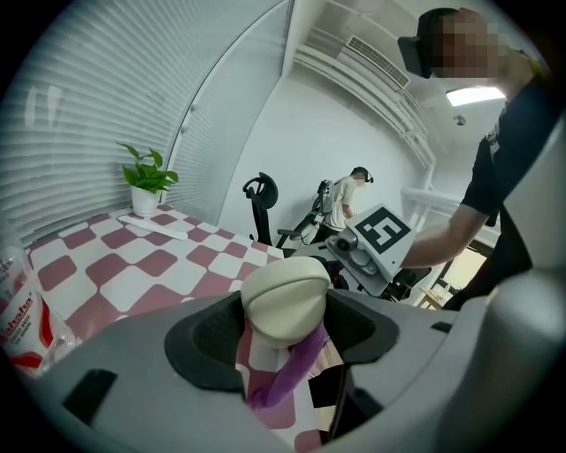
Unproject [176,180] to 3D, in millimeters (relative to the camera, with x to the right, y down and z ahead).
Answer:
(-438, -179, 444)

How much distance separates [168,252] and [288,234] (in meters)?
1.094

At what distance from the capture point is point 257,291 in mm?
67

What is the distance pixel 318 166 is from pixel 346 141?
0.629 metres

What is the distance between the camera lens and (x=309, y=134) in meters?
1.564

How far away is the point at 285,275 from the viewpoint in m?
0.069

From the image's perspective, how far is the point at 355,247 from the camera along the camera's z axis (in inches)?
6.20

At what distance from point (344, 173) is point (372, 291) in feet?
6.729

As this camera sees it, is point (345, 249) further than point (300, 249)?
No

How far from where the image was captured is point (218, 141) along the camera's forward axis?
2.734 ft

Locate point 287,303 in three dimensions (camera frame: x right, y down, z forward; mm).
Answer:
(2, 45, 71)

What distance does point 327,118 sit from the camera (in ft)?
5.065

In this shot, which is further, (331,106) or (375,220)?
(331,106)

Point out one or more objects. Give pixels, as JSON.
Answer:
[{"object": "checked table", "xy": [133, 266]}, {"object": "leafy green plant", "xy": [146, 181]}]

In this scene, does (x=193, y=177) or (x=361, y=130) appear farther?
(x=361, y=130)

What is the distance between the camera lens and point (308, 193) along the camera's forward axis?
5.932 feet

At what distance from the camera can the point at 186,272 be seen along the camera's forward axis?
9.47 inches

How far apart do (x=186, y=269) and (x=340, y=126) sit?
7.573 feet
